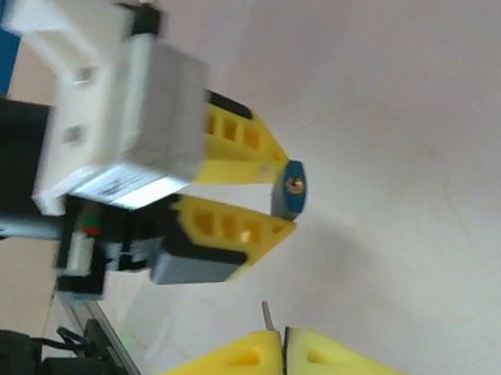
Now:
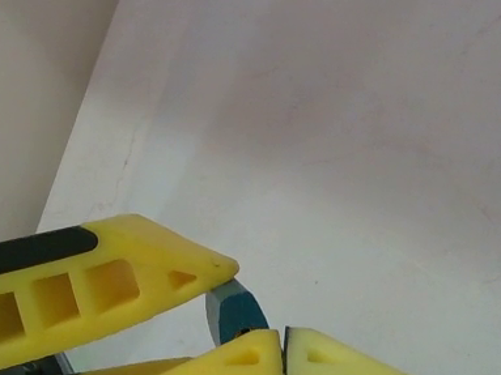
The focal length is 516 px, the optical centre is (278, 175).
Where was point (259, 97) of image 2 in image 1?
[255, 79]
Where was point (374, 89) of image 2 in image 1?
[344, 59]
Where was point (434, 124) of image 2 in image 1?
[391, 83]
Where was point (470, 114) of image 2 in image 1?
[417, 70]
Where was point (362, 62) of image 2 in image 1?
[334, 36]
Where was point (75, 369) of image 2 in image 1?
[122, 339]
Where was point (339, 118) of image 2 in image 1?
[318, 88]
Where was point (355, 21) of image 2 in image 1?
[327, 2]
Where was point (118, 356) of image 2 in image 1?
[156, 321]
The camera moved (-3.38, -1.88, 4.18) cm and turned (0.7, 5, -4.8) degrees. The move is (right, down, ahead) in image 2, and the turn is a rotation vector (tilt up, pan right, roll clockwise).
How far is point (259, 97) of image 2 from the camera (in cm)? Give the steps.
Same point in image 1: (255, 79)
Lens distortion: small
With the camera's turn undone = (255, 79) rotated by (-0.7, -5, 4.8) degrees = (218, 81)
Disparity in x = 218 - 259 = -41 px
Pixels from centre = 218 - 278 = -60 px
Depth = (focal length * move right - pixels from centre * move ahead) / disparity = (516 * (-3.38) - (-60) * 4.18) / (-41) = (-1744.08 - (-250.8)) / (-41) = -1493.28 / (-41) = 36.4 cm
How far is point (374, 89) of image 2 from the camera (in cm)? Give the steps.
Same point in image 1: (344, 59)
Lens distortion: small
With the camera's turn undone = (344, 59) rotated by (-0.7, -5, 4.8) degrees = (308, 70)
Disparity in x = 308 - 374 = -66 px
Pixels from centre = 308 - 278 = 30 px
Depth = (focal length * move right - pixels from centre * move ahead) / disparity = (516 * (-3.38) - 30 * 4.18) / (-66) = (-1744.08 - 125.4) / (-66) = -1869.48 / (-66) = 28.3 cm
